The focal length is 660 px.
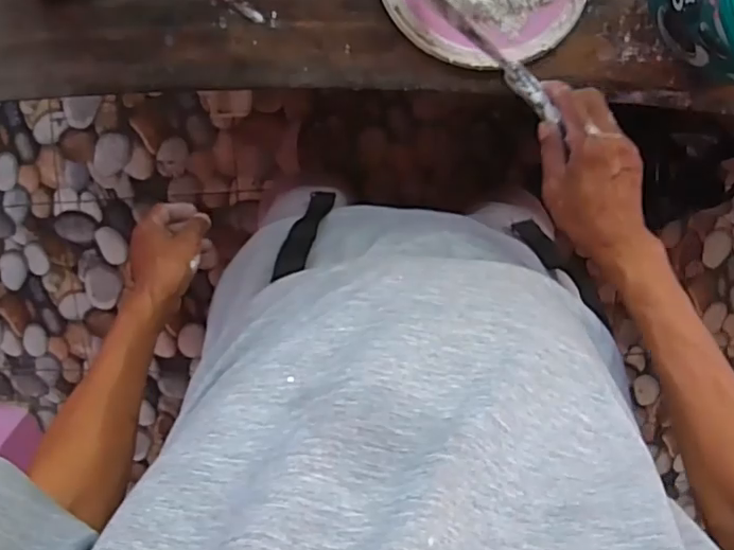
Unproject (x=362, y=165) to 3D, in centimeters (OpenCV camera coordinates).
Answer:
(-0.9, -21.3, 126.7)

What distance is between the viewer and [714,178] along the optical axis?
1.061 meters

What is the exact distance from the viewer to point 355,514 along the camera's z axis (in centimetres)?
22.4

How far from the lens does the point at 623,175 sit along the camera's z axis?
41.5 centimetres

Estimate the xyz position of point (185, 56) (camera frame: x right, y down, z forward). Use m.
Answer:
(-0.158, -0.187, 0.527)

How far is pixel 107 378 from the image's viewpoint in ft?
1.424

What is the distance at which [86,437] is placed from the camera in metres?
0.396

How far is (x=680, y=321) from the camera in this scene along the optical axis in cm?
39.7

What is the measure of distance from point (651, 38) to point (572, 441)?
1.321ft

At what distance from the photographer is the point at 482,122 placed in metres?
1.199

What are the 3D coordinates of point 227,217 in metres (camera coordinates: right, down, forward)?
(-0.289, -0.118, 1.326)

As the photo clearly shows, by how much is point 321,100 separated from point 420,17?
0.726m

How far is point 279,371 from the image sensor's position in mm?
296

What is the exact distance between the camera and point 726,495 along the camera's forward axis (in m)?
0.354
